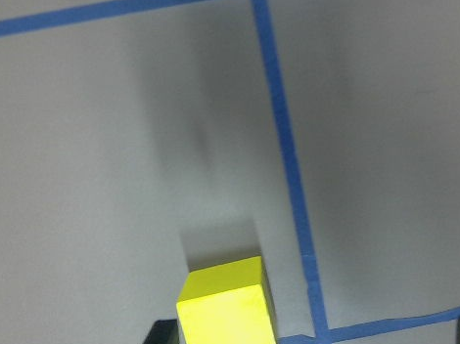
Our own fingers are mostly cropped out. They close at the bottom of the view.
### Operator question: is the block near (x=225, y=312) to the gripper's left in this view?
Yes.

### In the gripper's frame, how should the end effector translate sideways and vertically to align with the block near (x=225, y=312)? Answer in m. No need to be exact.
Shift 0.04 m left and 0.04 m down.

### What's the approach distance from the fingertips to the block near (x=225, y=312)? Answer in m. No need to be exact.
Estimated 0.10 m.

